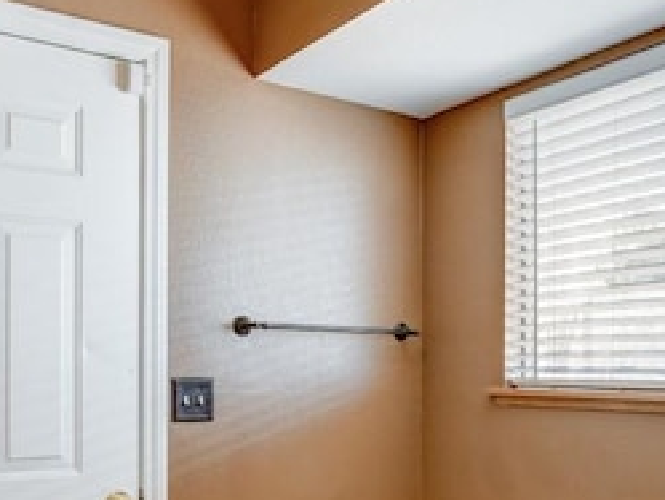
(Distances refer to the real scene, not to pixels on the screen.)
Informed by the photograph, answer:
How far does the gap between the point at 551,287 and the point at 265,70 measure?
3.31 ft

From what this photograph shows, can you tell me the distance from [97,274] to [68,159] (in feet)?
0.96

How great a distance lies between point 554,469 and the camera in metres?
2.18

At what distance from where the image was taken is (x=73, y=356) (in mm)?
1985

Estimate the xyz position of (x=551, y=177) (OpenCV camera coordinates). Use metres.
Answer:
(0.62, -0.19, 2.36)

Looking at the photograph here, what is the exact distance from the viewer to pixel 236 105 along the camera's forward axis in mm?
2351

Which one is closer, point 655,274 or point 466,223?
point 655,274

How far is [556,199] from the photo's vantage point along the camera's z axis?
233cm

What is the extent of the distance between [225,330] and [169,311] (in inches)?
6.9

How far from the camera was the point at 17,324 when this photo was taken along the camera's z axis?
75.4 inches

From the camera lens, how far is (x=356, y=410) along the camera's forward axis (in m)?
2.49

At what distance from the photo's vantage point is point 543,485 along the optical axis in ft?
7.23

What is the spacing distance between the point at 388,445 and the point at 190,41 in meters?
1.35

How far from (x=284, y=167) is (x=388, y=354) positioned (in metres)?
0.68

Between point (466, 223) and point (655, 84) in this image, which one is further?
point (466, 223)

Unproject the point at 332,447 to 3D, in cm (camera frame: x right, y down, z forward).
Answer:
(0, 61, 242)

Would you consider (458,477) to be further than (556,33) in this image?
Yes

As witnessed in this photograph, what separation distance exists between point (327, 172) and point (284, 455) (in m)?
0.86

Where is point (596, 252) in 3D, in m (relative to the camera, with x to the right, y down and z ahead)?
(0.71, 0.02, 2.21)

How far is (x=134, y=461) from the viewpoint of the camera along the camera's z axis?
6.68 ft

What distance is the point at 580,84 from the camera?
7.40 ft
